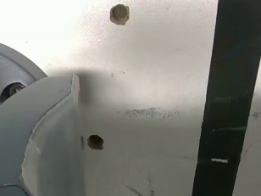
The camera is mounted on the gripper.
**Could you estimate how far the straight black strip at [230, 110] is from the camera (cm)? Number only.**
16.3

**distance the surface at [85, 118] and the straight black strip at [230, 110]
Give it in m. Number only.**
0.069

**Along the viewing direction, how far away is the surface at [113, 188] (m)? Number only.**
0.186

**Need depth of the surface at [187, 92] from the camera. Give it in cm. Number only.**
16.1

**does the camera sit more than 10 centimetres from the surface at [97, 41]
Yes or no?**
yes

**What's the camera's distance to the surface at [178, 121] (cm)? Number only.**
16.7

